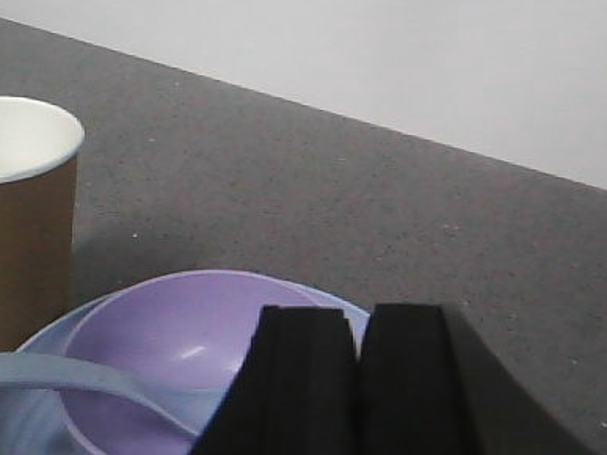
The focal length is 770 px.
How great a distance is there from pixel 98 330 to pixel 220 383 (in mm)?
71

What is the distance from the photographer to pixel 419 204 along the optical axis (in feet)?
2.034

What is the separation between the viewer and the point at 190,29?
2.612 ft

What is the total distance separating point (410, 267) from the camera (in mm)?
544

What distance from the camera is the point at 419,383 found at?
0.313 ft

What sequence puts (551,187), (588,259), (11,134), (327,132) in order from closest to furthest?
(11,134)
(588,259)
(551,187)
(327,132)

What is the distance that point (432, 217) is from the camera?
1.984ft

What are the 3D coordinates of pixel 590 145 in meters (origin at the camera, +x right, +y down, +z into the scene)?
(0.250, -0.071, 0.661)

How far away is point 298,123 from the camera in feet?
2.411

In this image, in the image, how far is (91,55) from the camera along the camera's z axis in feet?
2.723

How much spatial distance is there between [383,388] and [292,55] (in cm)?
68.8

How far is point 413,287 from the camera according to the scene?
525mm

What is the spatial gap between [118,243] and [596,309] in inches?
12.79

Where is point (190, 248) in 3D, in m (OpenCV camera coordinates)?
(-0.076, 0.014, 0.542)

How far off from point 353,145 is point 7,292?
378 millimetres

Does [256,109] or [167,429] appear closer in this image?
[167,429]

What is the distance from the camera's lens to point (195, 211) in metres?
0.584

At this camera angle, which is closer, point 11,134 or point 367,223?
point 11,134

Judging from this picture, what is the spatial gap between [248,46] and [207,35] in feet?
0.156

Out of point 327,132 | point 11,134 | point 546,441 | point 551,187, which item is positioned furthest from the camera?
point 327,132

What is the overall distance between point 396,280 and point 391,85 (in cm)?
25.7

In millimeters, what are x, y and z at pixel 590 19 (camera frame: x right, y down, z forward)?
(235, -170, 613)

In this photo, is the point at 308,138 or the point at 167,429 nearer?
the point at 167,429
